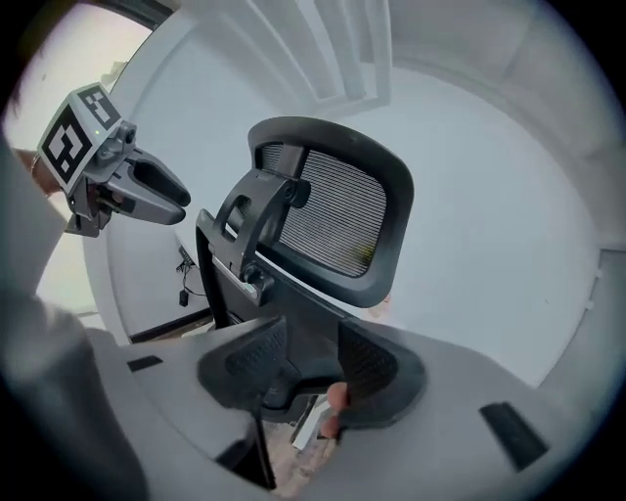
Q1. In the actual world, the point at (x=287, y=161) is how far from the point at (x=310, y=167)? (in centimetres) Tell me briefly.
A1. The straight-line distance between the point at (x=287, y=161) and the point at (x=310, y=167) is 2.7 centimetres.

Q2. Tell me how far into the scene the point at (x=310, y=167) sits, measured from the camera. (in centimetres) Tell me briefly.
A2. The distance between the lens and the point at (x=310, y=167) is 15.1 centimetres.

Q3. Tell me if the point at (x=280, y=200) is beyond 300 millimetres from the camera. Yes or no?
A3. no

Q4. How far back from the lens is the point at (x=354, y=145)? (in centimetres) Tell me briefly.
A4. The depth of the point at (x=354, y=145) is 11.7 centimetres.

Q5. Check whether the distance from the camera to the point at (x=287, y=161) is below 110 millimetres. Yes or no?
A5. no

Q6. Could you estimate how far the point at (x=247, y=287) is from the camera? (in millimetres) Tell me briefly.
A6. From the viewpoint of this photo, the point at (x=247, y=287) is 152 millimetres away.

